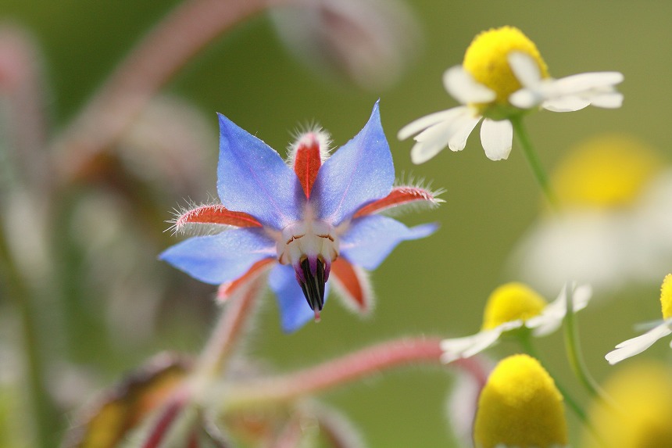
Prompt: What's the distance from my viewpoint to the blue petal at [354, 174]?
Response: Approx. 13.9 centimeters

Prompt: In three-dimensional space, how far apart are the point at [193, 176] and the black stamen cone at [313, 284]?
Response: Approx. 8.2 centimeters

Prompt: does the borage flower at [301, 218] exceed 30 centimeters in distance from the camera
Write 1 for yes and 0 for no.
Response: 0

